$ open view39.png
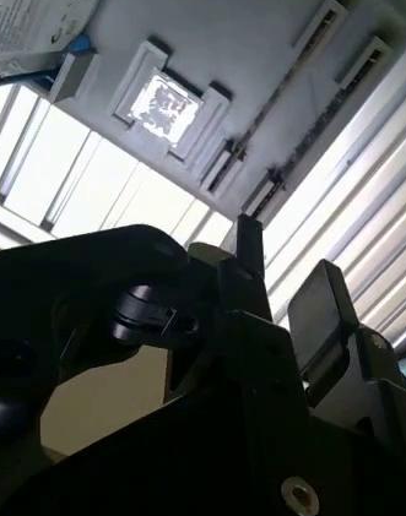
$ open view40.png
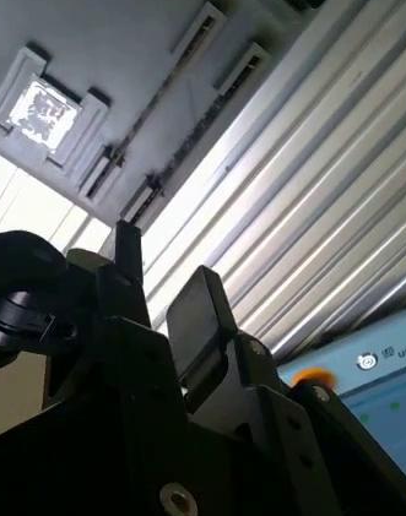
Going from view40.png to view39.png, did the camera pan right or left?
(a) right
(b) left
(b) left
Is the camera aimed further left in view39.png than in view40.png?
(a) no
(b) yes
(b) yes
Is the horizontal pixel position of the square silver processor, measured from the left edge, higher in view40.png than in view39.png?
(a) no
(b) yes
(a) no
